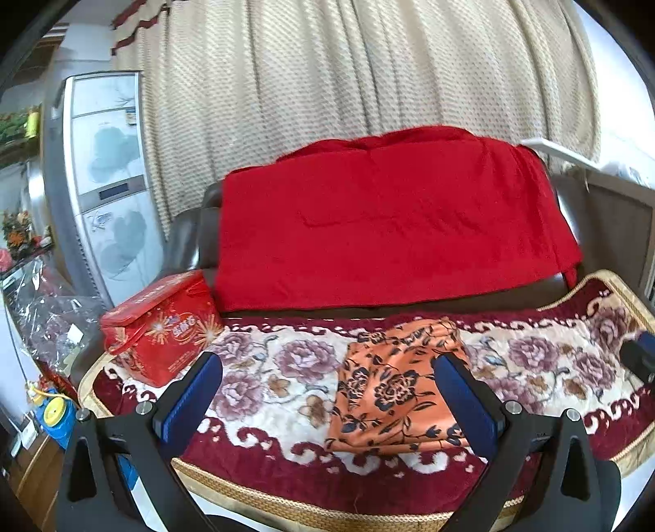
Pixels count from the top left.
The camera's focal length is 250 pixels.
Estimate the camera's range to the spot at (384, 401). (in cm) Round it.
36 cm
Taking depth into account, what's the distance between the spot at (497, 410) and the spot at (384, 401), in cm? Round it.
33 cm
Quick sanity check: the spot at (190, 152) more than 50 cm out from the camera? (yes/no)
yes
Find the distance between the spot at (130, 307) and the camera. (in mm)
504 mm
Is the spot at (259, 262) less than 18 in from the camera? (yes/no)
no
